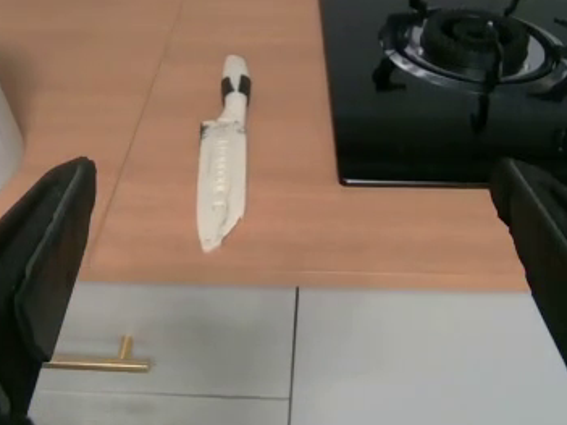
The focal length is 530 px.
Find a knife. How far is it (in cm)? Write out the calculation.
Pixel: (222, 133)
Edge pixels: (201, 152), (244, 154)
Size in pixels = √((244 - 201)² + (154 - 152)²) = 43 px
Actual size ≈ 3.8 cm
Depth = focal length × actual size / size in pixels = 530 × 3.8 / 43 = 46.8 cm
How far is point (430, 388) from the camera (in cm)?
56.6
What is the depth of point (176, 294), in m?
0.433
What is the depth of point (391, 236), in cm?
40.6
